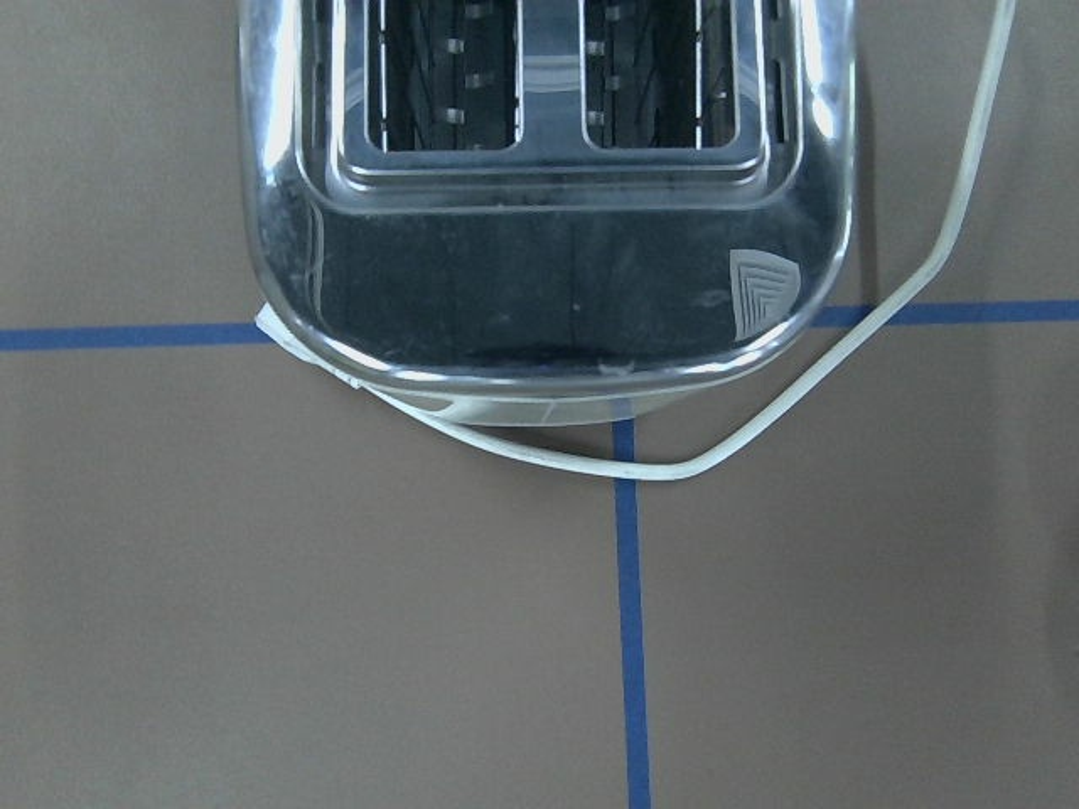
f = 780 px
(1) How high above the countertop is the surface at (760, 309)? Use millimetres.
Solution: 171 millimetres
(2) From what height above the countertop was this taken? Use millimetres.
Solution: 378 millimetres
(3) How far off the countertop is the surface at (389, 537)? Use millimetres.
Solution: 0 millimetres
